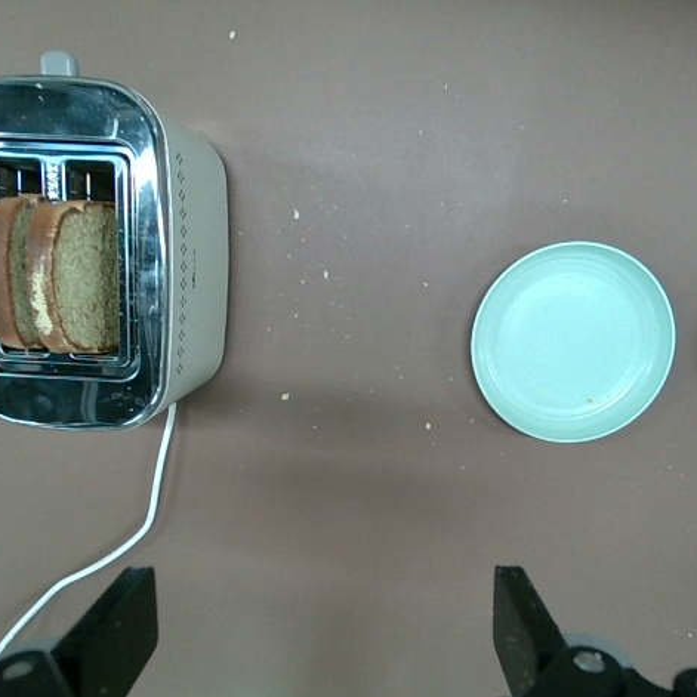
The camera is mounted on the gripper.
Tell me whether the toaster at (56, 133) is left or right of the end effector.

left

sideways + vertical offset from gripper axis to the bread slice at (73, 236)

18.2cm left, 12.6cm up

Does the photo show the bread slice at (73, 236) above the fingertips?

yes

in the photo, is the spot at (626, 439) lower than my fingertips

no

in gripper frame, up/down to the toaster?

19.6cm up

